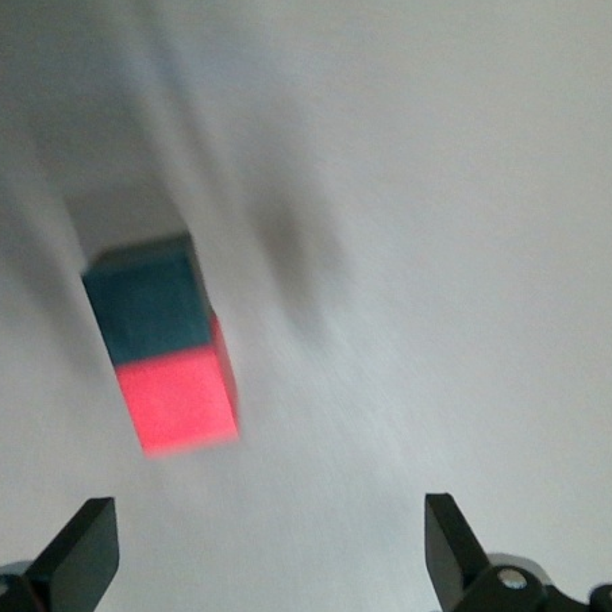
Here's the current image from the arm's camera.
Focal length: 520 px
In the left-right direction, the red cube at pixel (179, 400) is displaced from the claw by 33 mm left.
Aiming the tool tip at the black cube at pixel (150, 303) without moving forward requires 39 mm left and 62 mm up.
Ignoring sideways offset, the red cube at pixel (179, 400) is ahead of the fingertips along the tool axis by 21 mm.
The forward offset of the black cube at pixel (150, 303) from the gripper's fingertips along the gripper's axis is 14 mm.
